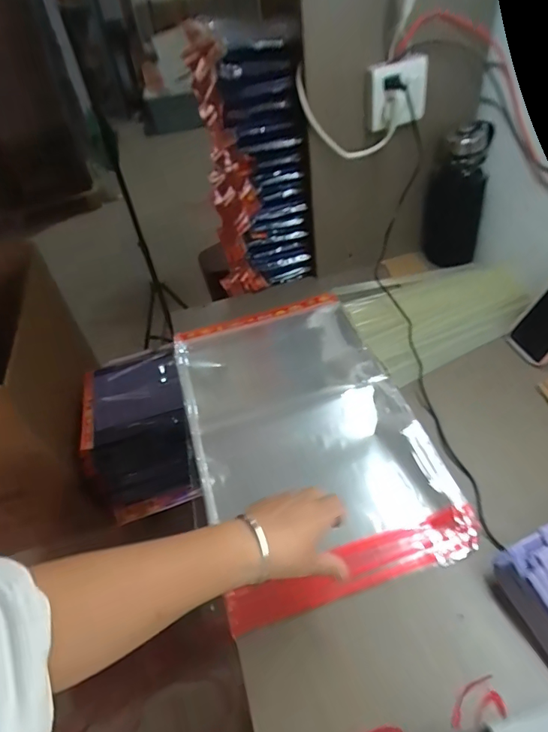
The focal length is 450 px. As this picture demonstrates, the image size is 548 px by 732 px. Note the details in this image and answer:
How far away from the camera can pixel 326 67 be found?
638 mm

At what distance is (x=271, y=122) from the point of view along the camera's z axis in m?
0.747

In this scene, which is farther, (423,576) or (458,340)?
(458,340)

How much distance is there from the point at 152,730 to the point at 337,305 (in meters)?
1.057

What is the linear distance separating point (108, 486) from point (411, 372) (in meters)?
0.912

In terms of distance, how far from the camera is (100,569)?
33.4 cm

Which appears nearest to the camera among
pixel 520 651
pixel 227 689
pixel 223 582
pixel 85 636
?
pixel 85 636

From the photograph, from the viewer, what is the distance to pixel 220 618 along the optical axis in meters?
1.100

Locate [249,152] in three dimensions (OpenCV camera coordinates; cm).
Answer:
(-4.1, -35.7, 75.3)

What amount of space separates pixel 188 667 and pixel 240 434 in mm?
778

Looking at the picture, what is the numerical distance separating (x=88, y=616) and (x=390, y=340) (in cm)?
58.1

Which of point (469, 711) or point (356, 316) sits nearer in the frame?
point (469, 711)

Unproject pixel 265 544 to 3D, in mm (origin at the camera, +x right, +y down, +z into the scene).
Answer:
(-7, 152, 384)

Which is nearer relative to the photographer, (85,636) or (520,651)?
(85,636)

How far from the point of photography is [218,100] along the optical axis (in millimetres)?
688

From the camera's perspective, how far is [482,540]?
512 mm

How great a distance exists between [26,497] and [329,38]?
3.690 feet

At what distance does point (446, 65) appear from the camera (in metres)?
0.656

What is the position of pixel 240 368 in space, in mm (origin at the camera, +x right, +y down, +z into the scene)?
(-56, 4, 757)

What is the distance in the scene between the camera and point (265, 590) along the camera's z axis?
1.638 feet

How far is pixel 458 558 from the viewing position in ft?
1.649

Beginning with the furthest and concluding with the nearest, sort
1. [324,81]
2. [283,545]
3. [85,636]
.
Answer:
[324,81]
[283,545]
[85,636]

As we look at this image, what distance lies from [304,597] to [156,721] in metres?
0.857
